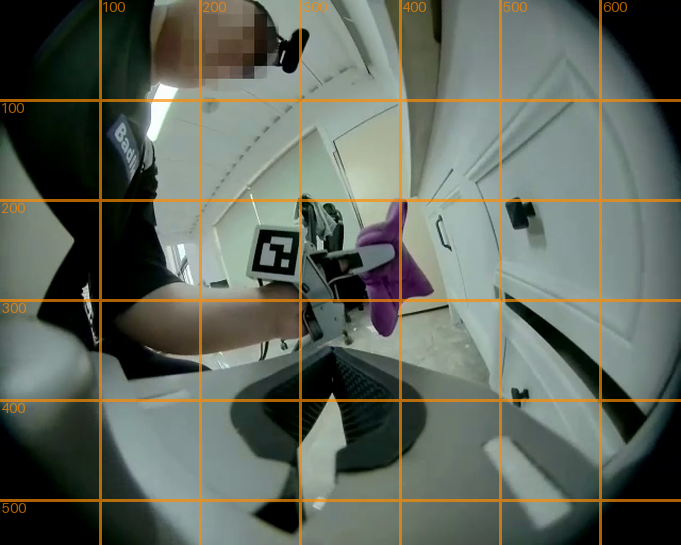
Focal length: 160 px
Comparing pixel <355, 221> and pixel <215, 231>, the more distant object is pixel <215, 231>.
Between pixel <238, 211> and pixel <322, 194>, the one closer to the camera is pixel <322, 194>.
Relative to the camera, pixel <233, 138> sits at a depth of 1.85 m.
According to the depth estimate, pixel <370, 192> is 1.30 m from the camera.
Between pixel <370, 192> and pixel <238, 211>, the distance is 3.03 m.
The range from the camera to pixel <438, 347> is 0.70 m.
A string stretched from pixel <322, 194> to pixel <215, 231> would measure 3.17 m.
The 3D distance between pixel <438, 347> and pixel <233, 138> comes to 3.52 m.
